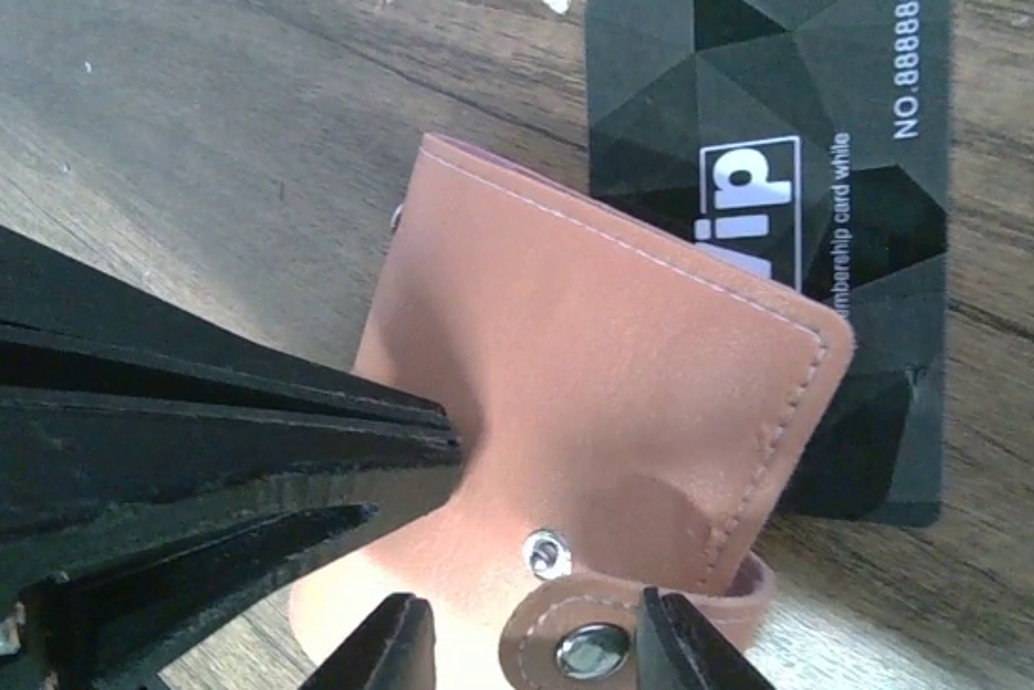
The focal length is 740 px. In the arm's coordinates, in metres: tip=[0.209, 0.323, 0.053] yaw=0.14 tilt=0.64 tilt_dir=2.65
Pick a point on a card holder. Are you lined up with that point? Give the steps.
Card holder: at (632, 388)
Going straight down, the gripper lands at: (534, 636)
Gap right in the image ≈ 0.005 m
Gap up in the image ≈ 0.031 m
Image right, in the arm's axes = (cos(yaw), sin(yaw)) = (cos(0.14), sin(0.14)) = (0.990, 0.140)
Image up, in the arm's axes = (-sin(yaw), cos(yaw)) = (-0.140, 0.990)
Move = gap right × image right + gap up × image up = 0.005 × (0.990, 0.140) + 0.031 × (-0.140, 0.990) = (0.001, 0.031) m
Goal = tip + move = (0.209, 0.323) + (0.001, 0.031) = (0.210, 0.354) m
Distance to move = √(0.001² + 0.031²) = 0.031 m
Lined up (within 0.02 m)? 0.031 ≥ 0.02, so no
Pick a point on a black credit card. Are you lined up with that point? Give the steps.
Black credit card: at (772, 82)
Going straight down, the gripper lands at: (534, 636)
Gap right in the image ≈ 0.020 m
Gap up in the image ≈ 0.076 m
Image right, in the arm's axes = (cos(yaw), sin(yaw)) = (cos(0.14), sin(0.14)) = (0.990, 0.140)
Image up, in the arm's axes = (-sin(yaw), cos(yaw)) = (-0.140, 0.990)
Move = gap right × image right + gap up × image up = 0.020 × (0.990, 0.140) + 0.076 × (-0.140, 0.990) = (0.009, 0.078) m
Goal = tip + move = (0.209, 0.323) + (0.009, 0.078) = (0.218, 0.401) m
Distance to move = √(0.009² + 0.078²) = 0.079 m
Lined up (within 0.02 m)? 0.079 ≥ 0.02, so no
